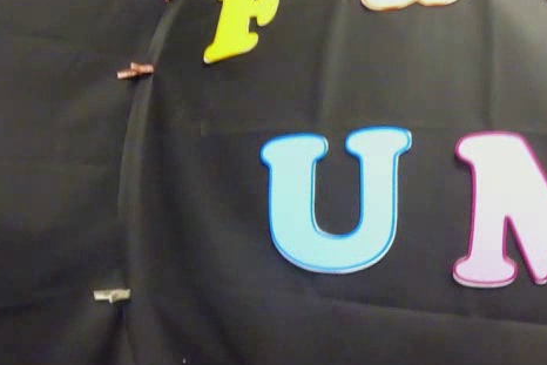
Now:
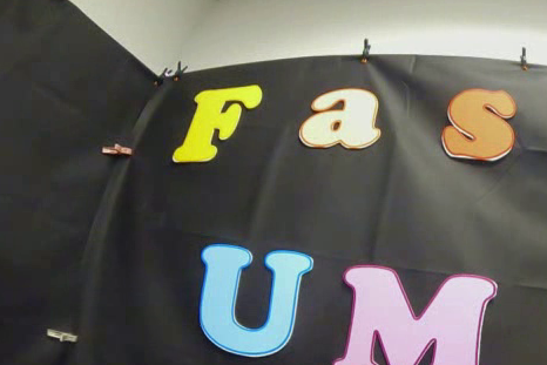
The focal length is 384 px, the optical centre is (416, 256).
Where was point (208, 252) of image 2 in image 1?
[269, 150]
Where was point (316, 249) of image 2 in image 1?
[413, 120]
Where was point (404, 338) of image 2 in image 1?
[544, 223]
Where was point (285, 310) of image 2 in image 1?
[383, 204]
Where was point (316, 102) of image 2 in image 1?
out of view
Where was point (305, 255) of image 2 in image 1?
[400, 129]
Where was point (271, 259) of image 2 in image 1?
[355, 142]
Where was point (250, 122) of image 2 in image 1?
[294, 2]
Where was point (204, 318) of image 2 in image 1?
[278, 233]
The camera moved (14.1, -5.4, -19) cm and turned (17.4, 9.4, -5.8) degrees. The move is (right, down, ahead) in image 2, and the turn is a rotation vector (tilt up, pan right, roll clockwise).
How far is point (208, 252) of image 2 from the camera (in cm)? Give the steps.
Same point in image 1: (269, 150)
Lens distortion: too large to triangulate
Depth ≈ 92.3 cm
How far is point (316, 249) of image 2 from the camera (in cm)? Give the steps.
Same point in image 1: (413, 120)
Lens distortion: too large to triangulate
Depth ≈ 91.4 cm
